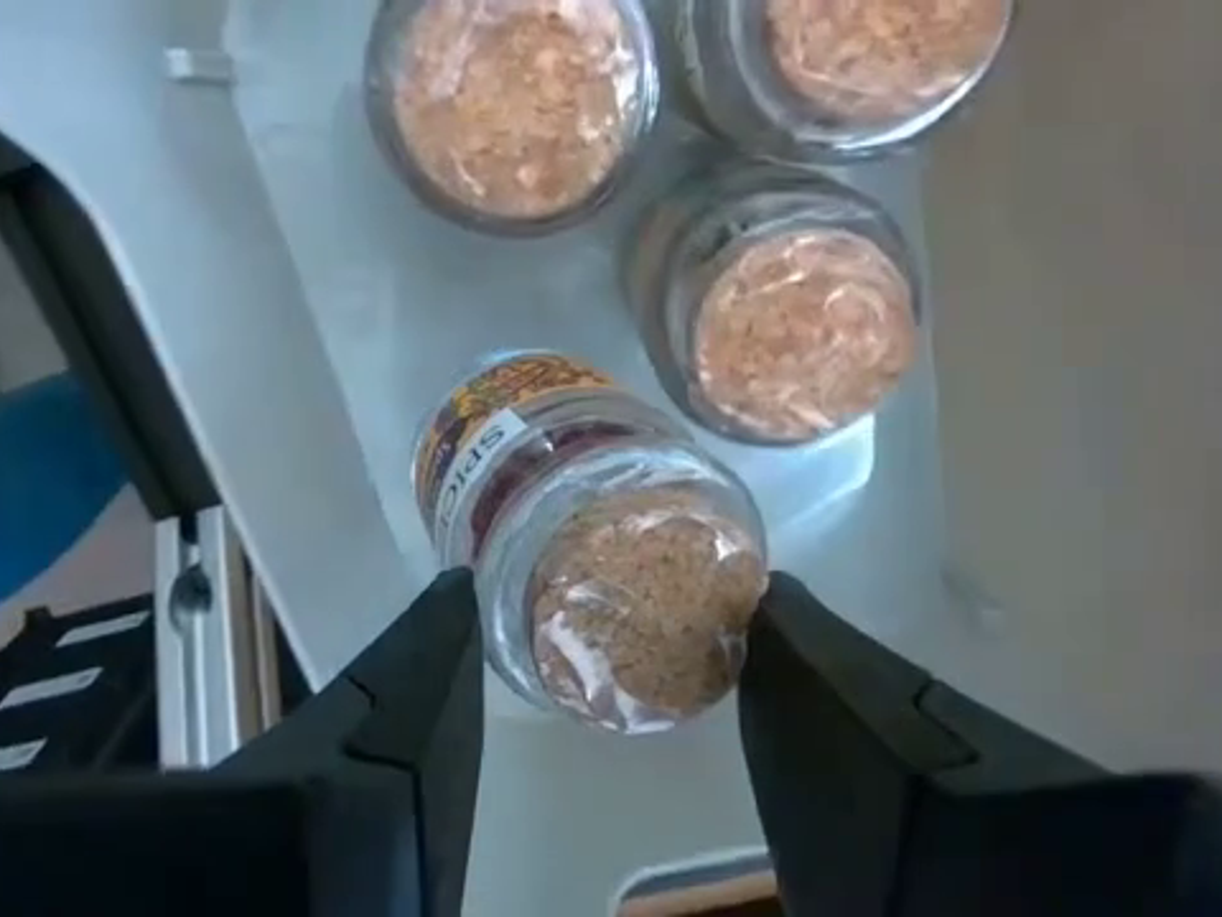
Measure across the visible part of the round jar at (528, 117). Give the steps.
Actual size ~ 3.9 cm
Edge pixels: (370, 117), (653, 117)
Apparent size = 653 - 370 = 283 px
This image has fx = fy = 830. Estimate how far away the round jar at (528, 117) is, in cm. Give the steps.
Distance from the camera = focal length * actual size / apparent size = 830 * 3.9 / 283 = 11.4 cm
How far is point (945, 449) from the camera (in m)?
0.180
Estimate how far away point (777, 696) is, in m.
0.084
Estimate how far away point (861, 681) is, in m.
0.073
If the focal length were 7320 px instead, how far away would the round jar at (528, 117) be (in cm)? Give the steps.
Distance from the camera = focal length * actual size / apparent size = 7320 * 3.9 / 283 = 100.9 cm
